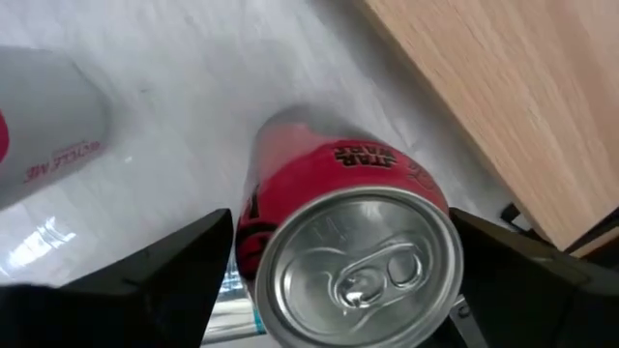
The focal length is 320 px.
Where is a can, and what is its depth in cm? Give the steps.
Pixel: (349, 249)
Opposite edges: (238, 226), (453, 226)
Size in pixels = 453 − 238 = 215 px
Physical size ≈ 5.8 cm
Depth = focal length × physical size / size in pixels = 320 × 5.8 / 215 = 8.6 cm
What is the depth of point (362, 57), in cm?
18.5
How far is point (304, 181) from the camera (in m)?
0.083
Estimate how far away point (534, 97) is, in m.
0.158
